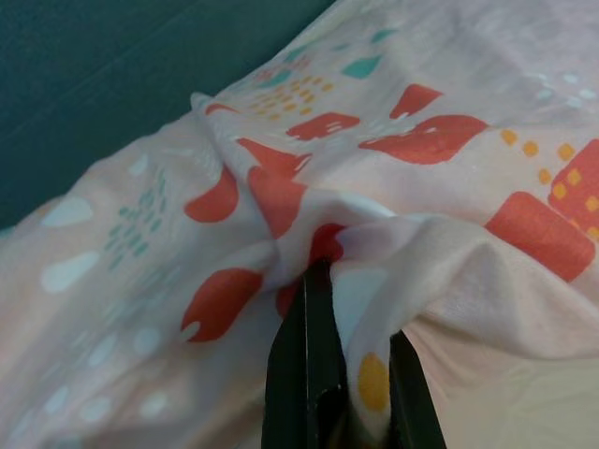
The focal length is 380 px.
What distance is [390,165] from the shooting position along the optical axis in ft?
0.332

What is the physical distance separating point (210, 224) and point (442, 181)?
80mm

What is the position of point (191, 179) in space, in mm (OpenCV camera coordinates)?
(-44, -17, 160)

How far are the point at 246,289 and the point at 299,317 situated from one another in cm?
2.8

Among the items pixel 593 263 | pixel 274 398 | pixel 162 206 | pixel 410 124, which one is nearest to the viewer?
pixel 274 398

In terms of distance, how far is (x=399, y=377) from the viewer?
0.216ft

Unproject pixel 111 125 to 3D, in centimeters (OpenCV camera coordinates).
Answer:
(-18.4, -9.4, 37.8)

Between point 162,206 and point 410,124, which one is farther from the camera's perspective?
point 162,206

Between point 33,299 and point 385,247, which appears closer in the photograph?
point 385,247

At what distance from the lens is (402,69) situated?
0.546 ft

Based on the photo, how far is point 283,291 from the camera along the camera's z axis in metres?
0.098

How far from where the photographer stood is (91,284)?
0.487 ft

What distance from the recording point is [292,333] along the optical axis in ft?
0.246

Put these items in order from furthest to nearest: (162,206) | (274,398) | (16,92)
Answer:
(16,92) > (162,206) > (274,398)

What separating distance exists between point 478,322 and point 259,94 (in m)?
0.154

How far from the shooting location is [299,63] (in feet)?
0.658

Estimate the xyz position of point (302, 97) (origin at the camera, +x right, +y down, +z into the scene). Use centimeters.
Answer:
(0.3, -5.8, 17.8)

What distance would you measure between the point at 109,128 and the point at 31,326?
28.7cm

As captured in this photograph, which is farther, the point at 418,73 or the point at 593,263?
the point at 418,73

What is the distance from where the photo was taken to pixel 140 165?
0.187 metres

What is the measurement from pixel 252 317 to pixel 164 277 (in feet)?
0.153

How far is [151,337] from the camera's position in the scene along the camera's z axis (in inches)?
4.37

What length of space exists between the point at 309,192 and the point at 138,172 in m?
0.122
